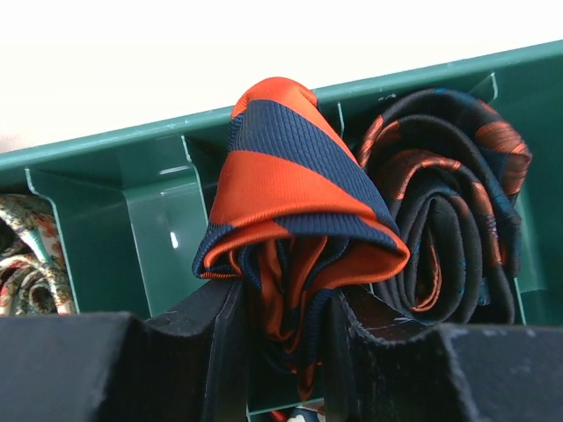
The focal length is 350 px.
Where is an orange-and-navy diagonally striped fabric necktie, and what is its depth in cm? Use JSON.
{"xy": [302, 228], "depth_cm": 8.8}
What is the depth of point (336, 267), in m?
0.103
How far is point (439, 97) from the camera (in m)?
0.133
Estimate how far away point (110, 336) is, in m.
0.032
